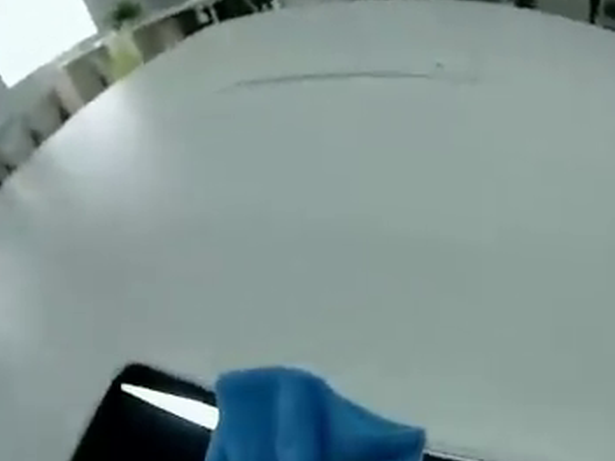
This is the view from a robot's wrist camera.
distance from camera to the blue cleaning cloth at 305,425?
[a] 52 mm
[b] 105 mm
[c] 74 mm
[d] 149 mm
b
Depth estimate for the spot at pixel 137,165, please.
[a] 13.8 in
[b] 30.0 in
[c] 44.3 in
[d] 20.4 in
a
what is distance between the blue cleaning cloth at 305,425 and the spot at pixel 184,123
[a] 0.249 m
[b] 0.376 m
b
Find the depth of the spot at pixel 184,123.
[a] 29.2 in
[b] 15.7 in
b
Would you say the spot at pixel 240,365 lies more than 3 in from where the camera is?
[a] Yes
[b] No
a
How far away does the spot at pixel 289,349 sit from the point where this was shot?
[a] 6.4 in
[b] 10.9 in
a
